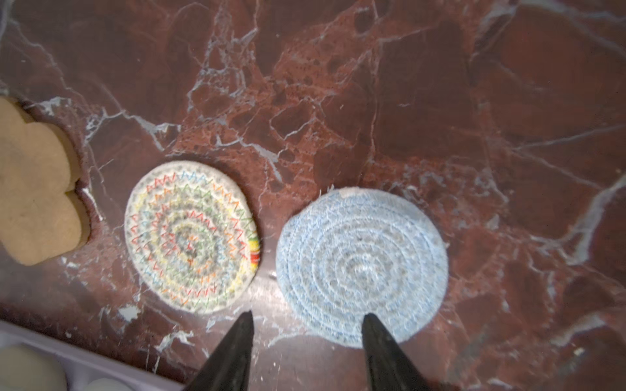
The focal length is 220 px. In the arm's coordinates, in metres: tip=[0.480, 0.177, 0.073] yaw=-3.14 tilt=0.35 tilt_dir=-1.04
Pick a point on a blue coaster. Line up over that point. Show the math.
Blue coaster: at (360, 267)
Where the gripper would land: (317, 263)
Offset right in the picture ≈ 0.028 m
Offset up in the picture ≈ -0.001 m
Picture right, in the arm's axes = (cos(yaw), sin(yaw)) = (cos(-3.14), sin(-3.14)) = (-1.000, -0.002)
Picture up, in the arm's axes = (-sin(yaw), cos(yaw)) = (0.002, -1.000)
Move = offset right * picture right + offset up * picture up = 0.028 * (-1.000, -0.002) + (-0.001) * (0.002, -1.000) = (-0.028, 0.001) m
Target = tip + move = (0.480, 0.177) + (-0.028, 0.001) = (0.452, 0.178) m
Length of the move = sqrt((-0.028)^2 + 0.001^2) = 0.028 m
Lined up to begin with (within 0.02 m)? 0.028 >= 0.02, so no
